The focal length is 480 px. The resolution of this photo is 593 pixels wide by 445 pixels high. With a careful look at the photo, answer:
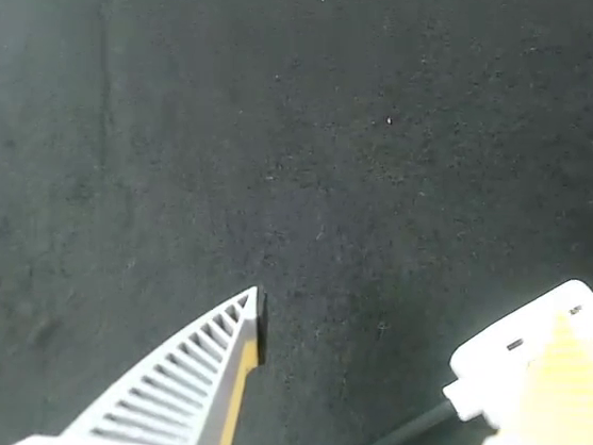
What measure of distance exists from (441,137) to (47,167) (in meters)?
0.249

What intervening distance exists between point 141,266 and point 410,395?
151 millimetres

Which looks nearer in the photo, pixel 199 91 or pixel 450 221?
pixel 450 221

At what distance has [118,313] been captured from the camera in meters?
0.245

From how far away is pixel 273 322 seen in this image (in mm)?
216

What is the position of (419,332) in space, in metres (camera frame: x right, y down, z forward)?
(0.050, 0.045, 0.195)

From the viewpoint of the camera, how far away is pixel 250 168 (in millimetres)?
268

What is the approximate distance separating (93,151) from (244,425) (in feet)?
0.678

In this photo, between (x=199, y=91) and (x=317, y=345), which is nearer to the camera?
(x=317, y=345)

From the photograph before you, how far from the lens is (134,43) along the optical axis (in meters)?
0.359

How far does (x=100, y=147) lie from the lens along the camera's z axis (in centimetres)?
31.4

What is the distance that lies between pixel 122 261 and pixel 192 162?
0.069 m

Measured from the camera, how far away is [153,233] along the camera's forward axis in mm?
264

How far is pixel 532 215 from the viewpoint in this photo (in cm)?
20.6

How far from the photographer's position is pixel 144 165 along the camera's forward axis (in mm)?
295

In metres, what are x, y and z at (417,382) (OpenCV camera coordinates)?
(0.047, 0.062, 0.186)

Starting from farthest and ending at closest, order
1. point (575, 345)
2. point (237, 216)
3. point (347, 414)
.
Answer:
point (237, 216), point (347, 414), point (575, 345)
